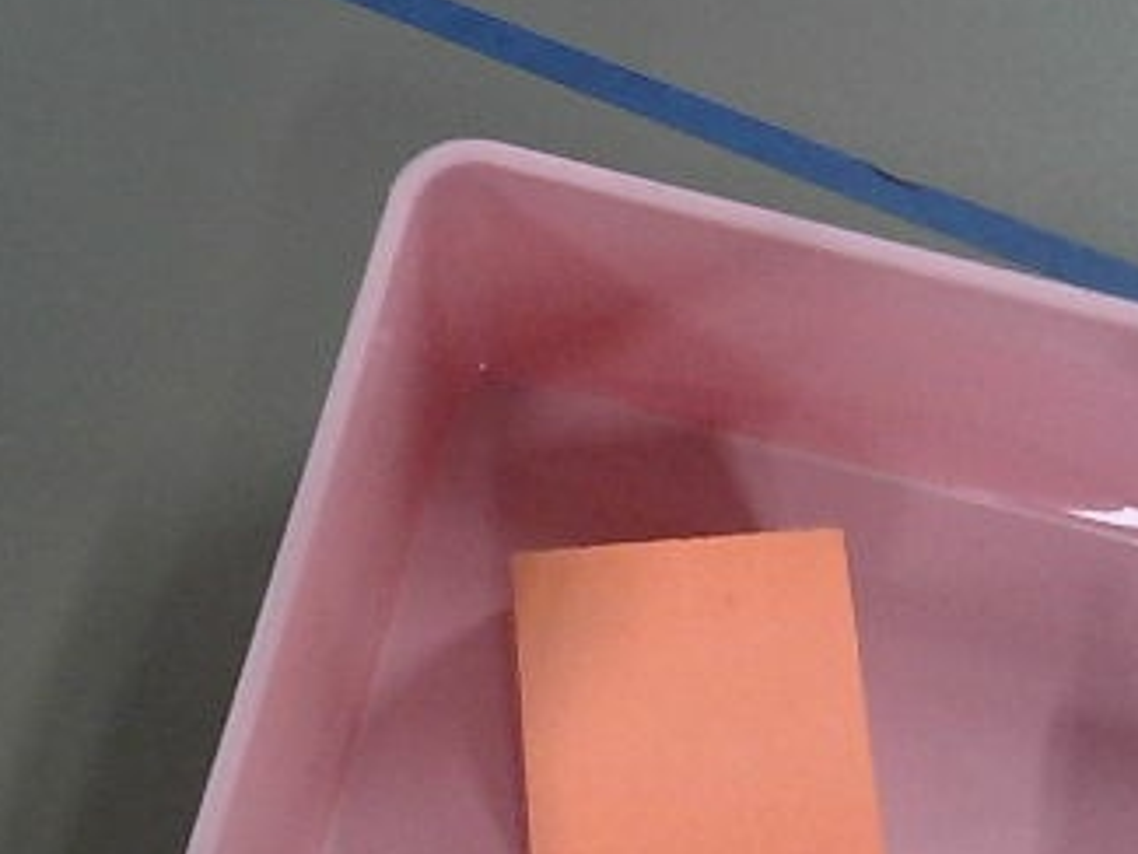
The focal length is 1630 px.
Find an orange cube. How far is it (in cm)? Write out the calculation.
Position in the image: (698, 757)
Endpoints: (524, 729), (863, 703)
Size in the image = sqrt((863 - 524)^2 + (729 - 703)^2) = 340 px
Actual size ≈ 6.1 cm
Distance = focal length * actual size / size in the image = 1630 * 6.1 / 340 = 29.2 cm
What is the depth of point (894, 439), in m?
0.342
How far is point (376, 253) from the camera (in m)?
0.276
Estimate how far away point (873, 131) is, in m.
0.382
